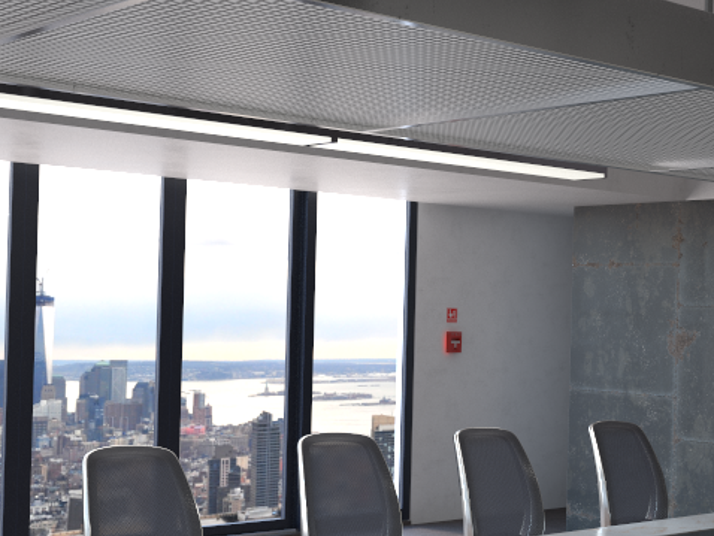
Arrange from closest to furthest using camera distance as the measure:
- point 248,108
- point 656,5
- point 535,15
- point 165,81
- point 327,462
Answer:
point 535,15 → point 656,5 → point 165,81 → point 248,108 → point 327,462

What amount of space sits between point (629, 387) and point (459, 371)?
4.79 ft

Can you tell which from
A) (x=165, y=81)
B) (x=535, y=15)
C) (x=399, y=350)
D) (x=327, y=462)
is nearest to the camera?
(x=535, y=15)

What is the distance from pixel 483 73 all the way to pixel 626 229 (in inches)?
269

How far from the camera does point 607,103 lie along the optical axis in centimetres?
398

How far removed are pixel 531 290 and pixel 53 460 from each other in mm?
4708

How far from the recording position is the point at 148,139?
682 centimetres

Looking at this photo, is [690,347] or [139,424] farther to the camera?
[690,347]

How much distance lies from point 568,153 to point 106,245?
4332 mm

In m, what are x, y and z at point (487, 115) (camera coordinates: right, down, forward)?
(0.40, -0.47, 4.12)

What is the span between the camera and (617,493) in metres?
6.46

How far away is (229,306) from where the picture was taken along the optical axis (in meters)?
9.42

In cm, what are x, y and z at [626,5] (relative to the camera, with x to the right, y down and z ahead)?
(66, -64, 331)

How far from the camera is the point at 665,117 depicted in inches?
167

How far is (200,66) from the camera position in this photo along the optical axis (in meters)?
3.47

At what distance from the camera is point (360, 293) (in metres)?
10.2

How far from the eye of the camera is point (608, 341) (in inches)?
402

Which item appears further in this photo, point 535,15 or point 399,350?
point 399,350

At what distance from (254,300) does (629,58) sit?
646 cm

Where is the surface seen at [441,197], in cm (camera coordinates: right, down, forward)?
(62, -52, 997)

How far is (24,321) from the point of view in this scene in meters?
8.31

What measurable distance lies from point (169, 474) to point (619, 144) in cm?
203

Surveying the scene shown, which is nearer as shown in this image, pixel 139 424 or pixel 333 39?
pixel 333 39
